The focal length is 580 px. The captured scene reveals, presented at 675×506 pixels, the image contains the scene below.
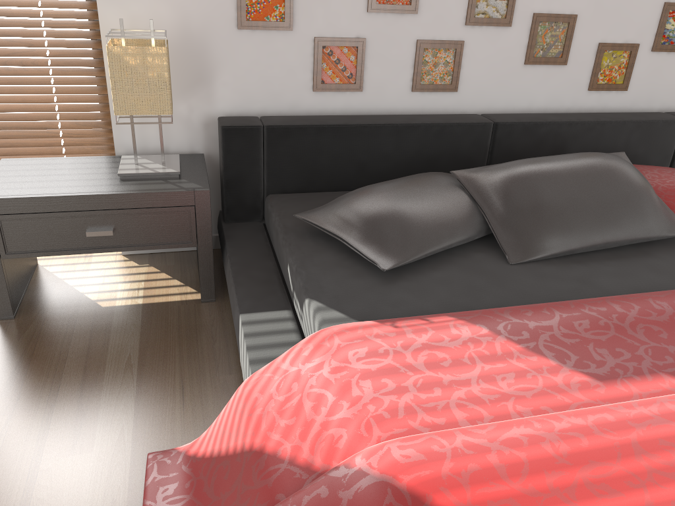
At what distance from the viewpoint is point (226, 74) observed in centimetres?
217

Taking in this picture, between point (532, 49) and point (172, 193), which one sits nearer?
point (172, 193)

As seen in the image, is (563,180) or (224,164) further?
(224,164)

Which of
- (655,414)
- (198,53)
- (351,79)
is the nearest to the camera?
(655,414)

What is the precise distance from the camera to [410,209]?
179 cm

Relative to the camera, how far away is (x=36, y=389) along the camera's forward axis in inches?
63.9

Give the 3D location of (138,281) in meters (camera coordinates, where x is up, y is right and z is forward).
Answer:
(-0.11, -0.74, 2.18)

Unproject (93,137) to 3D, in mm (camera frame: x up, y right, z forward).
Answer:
(476, -1005, 2405)

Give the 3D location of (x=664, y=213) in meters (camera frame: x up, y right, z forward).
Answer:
(0.13, 1.10, 1.97)

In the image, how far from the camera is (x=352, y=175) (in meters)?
2.27

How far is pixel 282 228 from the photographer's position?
6.32 ft

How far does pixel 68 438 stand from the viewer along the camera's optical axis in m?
1.47

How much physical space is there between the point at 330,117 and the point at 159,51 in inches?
26.6

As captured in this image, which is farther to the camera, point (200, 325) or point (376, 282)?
point (200, 325)

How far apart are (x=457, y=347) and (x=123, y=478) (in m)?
0.83

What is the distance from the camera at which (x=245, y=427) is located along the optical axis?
1.27 meters

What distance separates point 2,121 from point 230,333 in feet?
4.26

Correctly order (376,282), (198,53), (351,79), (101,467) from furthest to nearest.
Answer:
(351,79)
(198,53)
(376,282)
(101,467)

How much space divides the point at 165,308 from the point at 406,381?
1.11 meters

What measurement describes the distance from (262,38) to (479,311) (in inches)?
51.8

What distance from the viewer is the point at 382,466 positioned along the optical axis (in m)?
0.98

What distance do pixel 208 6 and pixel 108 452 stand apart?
4.91 feet

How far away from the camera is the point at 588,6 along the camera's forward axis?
241 cm
